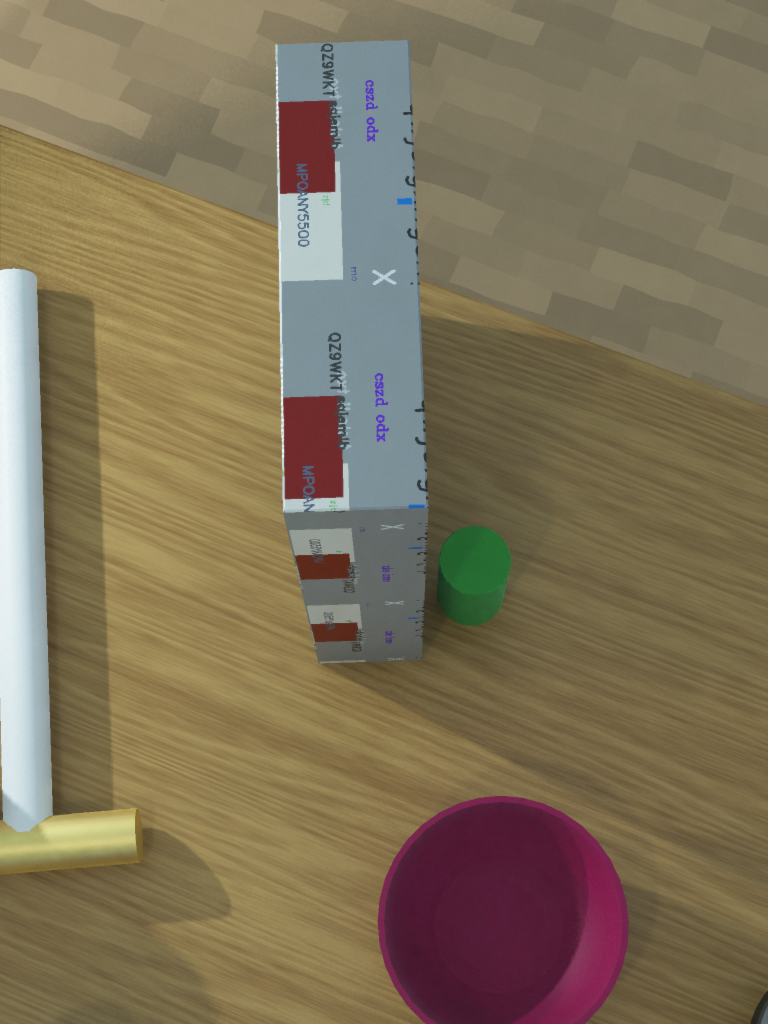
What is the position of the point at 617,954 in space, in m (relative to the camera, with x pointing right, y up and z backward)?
(0.110, -0.208, -0.828)

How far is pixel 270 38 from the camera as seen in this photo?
1.762 meters

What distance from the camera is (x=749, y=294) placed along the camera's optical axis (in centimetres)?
167.8

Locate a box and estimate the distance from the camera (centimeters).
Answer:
(352, 347), 66.6 centimeters

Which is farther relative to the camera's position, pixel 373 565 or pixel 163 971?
pixel 163 971

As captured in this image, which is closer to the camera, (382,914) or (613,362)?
(382,914)

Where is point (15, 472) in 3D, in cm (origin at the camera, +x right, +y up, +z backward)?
(-19.2, 2.1, -91.9)

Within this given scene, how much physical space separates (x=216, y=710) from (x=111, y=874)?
0.319ft

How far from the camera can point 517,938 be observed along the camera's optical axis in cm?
87.0

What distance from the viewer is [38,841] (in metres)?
0.864

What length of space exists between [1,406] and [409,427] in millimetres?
347

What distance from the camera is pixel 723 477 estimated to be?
3.084ft

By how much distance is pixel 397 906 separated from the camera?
85.3 cm

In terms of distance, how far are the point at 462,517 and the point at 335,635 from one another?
0.397ft

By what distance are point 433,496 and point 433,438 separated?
0.033m

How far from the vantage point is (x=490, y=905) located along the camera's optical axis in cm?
87.4

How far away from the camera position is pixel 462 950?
0.868 meters

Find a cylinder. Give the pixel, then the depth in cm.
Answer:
[472,575], 85.7 cm

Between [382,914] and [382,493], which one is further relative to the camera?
[382,914]
